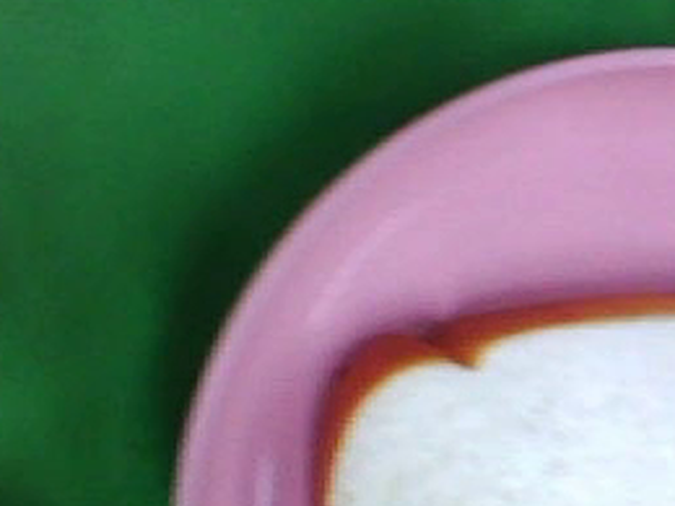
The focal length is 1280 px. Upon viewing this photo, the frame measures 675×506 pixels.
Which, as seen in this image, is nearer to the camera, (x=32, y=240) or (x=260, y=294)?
(x=260, y=294)

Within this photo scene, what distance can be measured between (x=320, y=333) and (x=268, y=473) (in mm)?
31

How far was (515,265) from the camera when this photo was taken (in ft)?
0.904

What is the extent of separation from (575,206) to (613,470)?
58 mm

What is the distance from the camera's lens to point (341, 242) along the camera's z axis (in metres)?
0.257

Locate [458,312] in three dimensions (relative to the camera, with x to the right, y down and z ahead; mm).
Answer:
(26, 13, 275)

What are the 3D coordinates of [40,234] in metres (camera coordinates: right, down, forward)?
(-0.060, -0.003, 0.271)

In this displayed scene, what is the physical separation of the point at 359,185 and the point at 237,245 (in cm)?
4.0

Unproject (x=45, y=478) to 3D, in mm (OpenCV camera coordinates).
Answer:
(-60, 47, 275)

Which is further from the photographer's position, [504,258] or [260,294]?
[504,258]

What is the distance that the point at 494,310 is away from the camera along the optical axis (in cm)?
27.7

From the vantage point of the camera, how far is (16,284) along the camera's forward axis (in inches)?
10.69

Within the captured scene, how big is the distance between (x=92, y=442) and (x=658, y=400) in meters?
0.119

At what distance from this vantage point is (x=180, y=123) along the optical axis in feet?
0.896

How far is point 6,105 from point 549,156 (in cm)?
11.0

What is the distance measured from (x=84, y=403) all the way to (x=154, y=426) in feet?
0.049

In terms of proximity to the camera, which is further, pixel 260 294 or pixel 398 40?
pixel 398 40

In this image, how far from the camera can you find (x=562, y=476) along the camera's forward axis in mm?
261

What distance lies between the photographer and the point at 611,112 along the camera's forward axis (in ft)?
0.862

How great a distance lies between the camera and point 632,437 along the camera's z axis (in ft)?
0.855

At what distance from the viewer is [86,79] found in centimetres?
27.0
